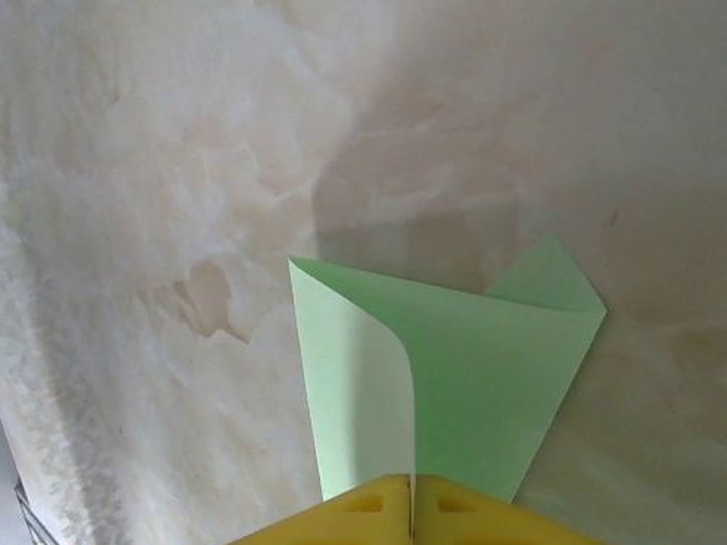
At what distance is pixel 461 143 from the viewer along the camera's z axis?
0.340 ft

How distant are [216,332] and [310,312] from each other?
5.9cm

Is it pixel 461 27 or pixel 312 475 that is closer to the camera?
pixel 461 27

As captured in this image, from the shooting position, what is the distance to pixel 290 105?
0.136m

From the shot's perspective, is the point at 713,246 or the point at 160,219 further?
the point at 160,219

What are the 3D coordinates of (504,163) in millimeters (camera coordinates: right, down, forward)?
(24, -19, 98)

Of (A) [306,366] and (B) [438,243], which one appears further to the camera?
(A) [306,366]

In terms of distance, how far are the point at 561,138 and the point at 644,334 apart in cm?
3.3

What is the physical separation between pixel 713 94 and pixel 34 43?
0.259m

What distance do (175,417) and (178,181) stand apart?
0.361 feet

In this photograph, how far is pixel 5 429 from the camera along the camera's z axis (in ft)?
1.990

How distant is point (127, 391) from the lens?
0.284m

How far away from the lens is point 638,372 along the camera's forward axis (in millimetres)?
90

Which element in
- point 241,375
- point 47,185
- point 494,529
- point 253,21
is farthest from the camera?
point 47,185

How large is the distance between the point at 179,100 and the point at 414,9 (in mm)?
93

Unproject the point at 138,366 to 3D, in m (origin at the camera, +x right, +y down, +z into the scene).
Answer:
(-0.100, 0.042, 0.263)

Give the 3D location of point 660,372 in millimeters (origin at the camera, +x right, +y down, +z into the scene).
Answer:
(47, 16, 87)

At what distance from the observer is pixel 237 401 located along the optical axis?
199mm

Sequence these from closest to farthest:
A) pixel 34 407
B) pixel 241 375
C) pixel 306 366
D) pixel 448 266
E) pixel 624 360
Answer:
pixel 624 360, pixel 448 266, pixel 306 366, pixel 241 375, pixel 34 407

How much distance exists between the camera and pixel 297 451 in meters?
0.179

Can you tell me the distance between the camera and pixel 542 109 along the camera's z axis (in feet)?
0.297

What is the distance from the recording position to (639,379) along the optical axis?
0.090 metres

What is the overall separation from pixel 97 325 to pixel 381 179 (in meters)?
0.218
